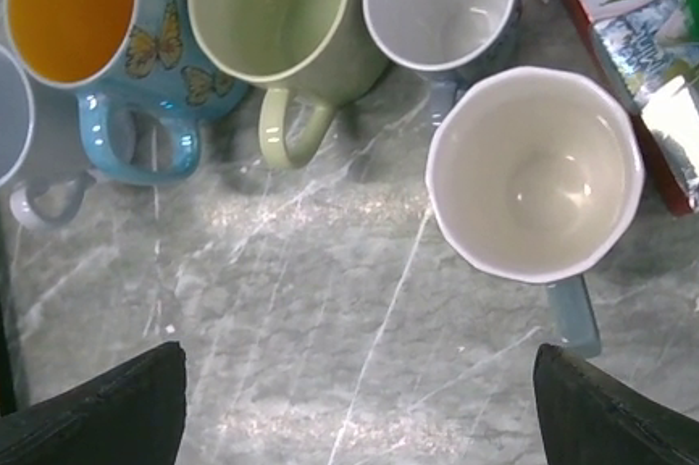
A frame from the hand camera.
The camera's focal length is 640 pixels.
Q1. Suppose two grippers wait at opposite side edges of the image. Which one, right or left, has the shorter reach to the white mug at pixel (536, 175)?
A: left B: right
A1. B

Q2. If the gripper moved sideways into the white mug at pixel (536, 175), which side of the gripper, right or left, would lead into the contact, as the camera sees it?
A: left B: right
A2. B

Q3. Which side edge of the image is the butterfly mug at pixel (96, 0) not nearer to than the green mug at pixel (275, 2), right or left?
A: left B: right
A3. B

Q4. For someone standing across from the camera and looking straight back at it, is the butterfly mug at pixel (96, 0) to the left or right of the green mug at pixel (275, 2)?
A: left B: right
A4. B

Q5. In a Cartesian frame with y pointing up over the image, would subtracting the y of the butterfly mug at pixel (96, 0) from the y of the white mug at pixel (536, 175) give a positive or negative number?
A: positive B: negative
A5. B

